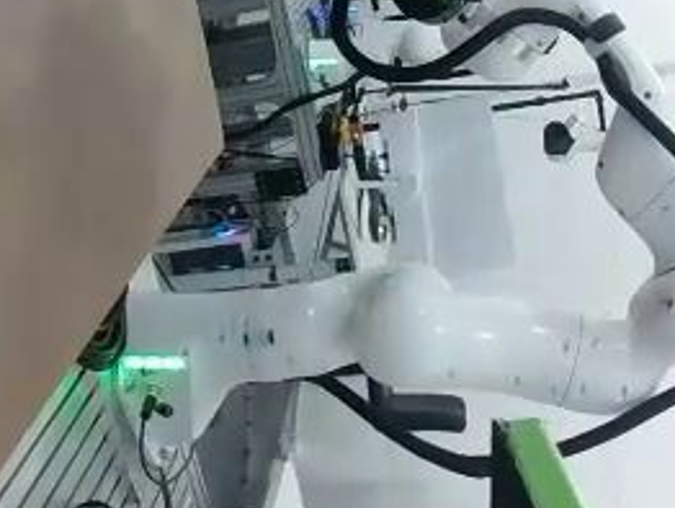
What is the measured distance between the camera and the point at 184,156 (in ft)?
3.245

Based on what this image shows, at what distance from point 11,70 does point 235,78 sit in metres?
2.465

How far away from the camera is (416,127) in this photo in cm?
287.4

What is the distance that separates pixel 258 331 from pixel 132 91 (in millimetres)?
328

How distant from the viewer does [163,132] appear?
3.059ft

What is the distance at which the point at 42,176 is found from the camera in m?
0.658

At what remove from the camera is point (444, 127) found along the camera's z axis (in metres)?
2.858

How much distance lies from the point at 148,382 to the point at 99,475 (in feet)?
0.404

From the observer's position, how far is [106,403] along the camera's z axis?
41.00 inches

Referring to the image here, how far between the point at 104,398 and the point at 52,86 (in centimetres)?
46.0

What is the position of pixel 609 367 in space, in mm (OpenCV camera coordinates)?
(306, 129, 1020)

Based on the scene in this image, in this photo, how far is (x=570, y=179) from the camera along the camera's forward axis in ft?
14.820

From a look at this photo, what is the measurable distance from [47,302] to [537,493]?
0.571m

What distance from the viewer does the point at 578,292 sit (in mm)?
4828

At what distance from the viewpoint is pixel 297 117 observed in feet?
8.839

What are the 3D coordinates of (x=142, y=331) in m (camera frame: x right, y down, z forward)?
(-0.224, 0.091, 1.065)

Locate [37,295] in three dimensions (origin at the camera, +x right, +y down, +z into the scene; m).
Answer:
(-0.209, 0.031, 0.631)
